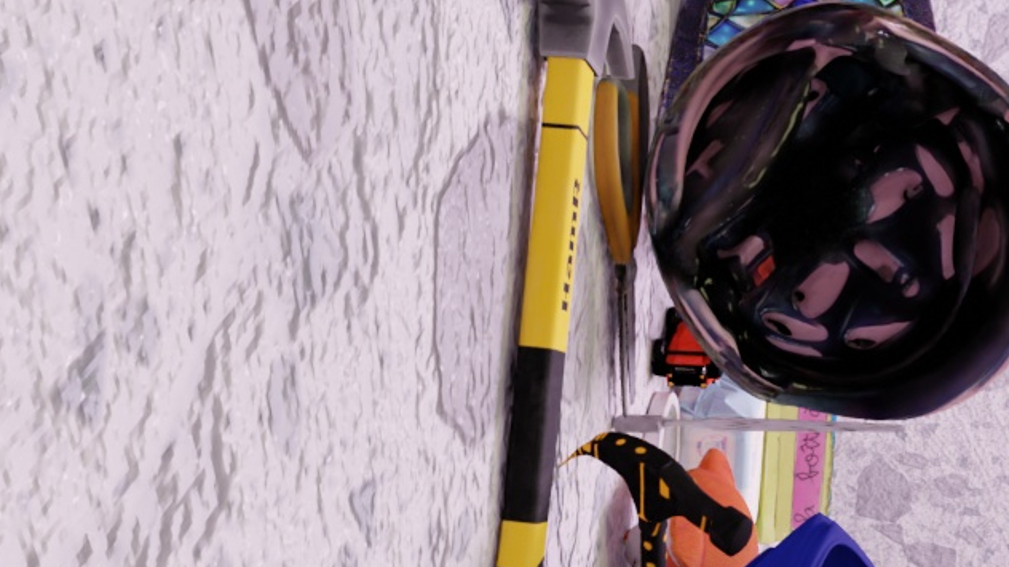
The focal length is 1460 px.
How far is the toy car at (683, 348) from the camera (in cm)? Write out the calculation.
Edges: (664, 311), (715, 381)
Physical span parallel to the image plane: about 6.4 cm
Span in pixels = sqrt((715 - 664)^2 + (381 - 311)^2) = 87 px
Depth = focal length * physical span / span in pixels = 1460 * 6.4 / 87 = 107.4 cm
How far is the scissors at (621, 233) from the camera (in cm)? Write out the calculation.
Edges: (639, 47), (618, 407)
Physical span parallel to the image plane: about 21.1 cm
Span in pixels = sqrt((639 - 618)^2 + (407 - 47)^2) = 361 px
Depth = focal length * physical span / span in pixels = 1460 * 21.1 / 361 = 85.3 cm
